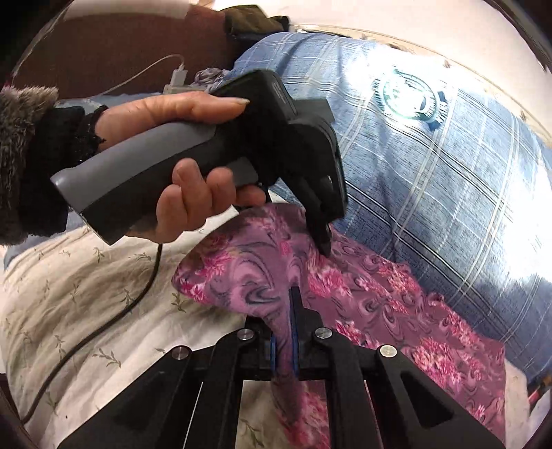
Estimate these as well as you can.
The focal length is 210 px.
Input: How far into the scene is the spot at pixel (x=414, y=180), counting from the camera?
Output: 29.3 cm, roughly.
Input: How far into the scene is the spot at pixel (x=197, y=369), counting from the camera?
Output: 6.2 cm, roughly.
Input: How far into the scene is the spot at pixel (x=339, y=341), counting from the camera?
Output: 7.2 cm, roughly.
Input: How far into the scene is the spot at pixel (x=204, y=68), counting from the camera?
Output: 47.0 cm, roughly.
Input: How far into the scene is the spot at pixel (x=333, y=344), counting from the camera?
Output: 7.0 cm, roughly.
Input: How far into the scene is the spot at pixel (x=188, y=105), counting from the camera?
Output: 10.3 cm, roughly.
